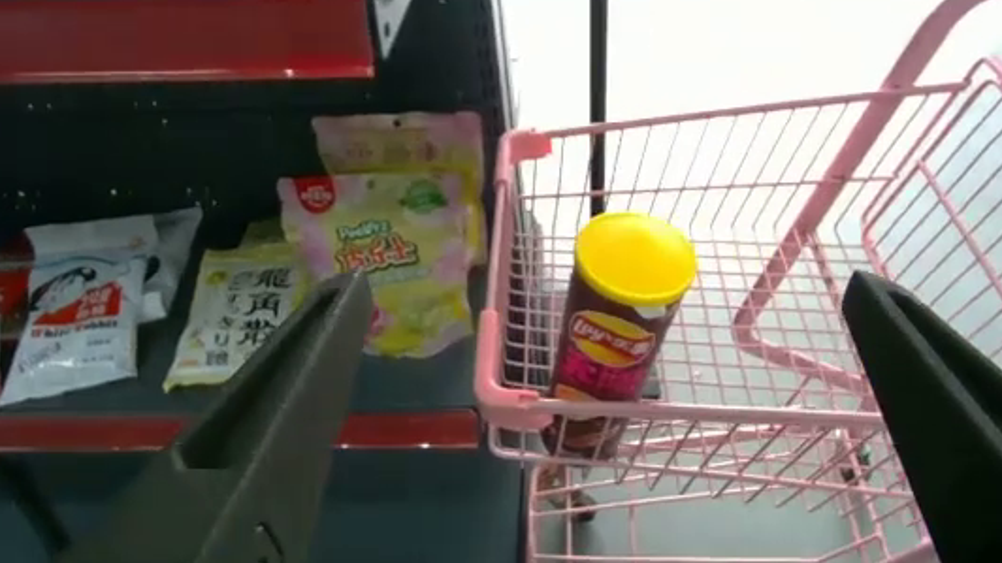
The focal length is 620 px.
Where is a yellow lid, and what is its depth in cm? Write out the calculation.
Pixel: (637, 262)
Edge pixels: (577, 259), (694, 259)
Apparent size = 694 - 577 = 117 px
Real size: about 6.4 cm
Distance from the camera = focal length * real size / apparent size = 620 * 6.4 / 117 = 33.9 cm
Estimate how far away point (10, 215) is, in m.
0.801
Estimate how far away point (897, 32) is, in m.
2.362
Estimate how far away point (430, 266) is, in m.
0.590
